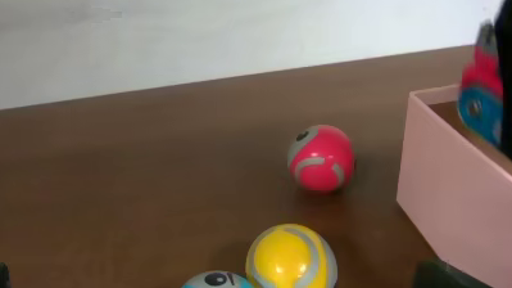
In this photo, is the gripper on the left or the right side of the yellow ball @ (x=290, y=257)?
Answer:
Left
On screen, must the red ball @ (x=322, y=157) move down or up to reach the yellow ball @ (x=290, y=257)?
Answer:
Down
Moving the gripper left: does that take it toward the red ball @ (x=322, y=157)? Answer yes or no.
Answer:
No
